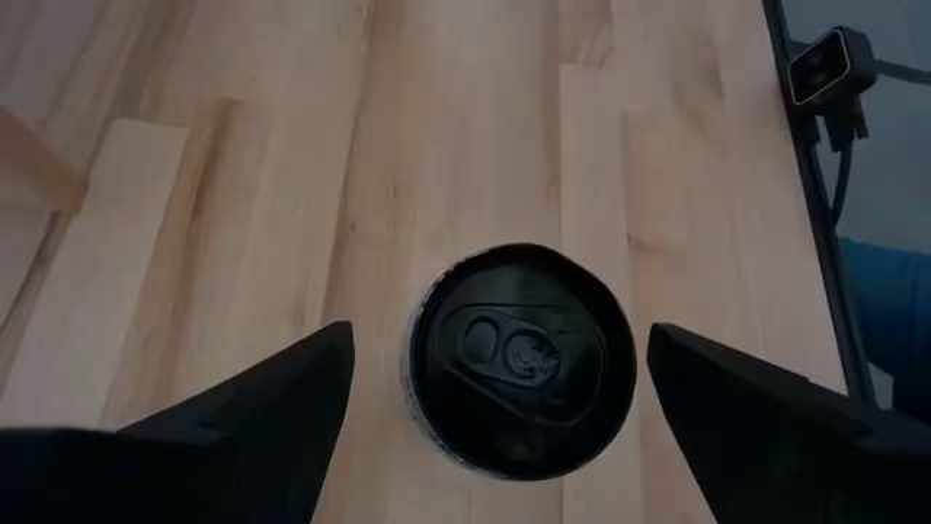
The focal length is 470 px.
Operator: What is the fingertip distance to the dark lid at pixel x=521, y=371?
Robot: Approximately 0.006 meters.
